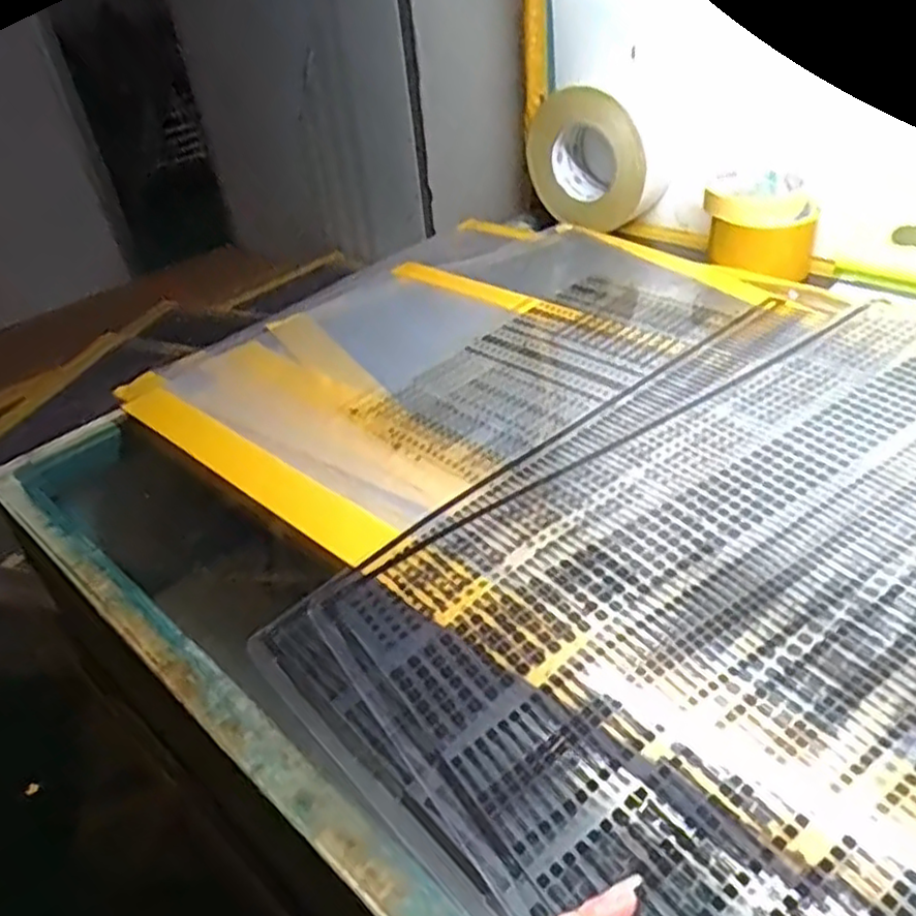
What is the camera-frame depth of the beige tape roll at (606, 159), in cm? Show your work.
Edges: (597, 87), (597, 231)
Actual size across the line of sight: about 14.6 cm
Size in the image = 231 - 87 = 144 px
Focal length: about 740 px
Distance = focal length * actual size / size in the image = 740 * 14.6 / 144 = 75.0 cm
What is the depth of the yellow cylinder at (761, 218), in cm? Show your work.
Edges: (703, 207), (819, 208)
Actual size across the line of sight: about 10.3 cm
Size in the image = sqrt((819 - 703)^2 + (208 - 207)^2) = 116 px
Distance = focal length * actual size / size in the image = 740 * 10.3 / 116 = 65.7 cm
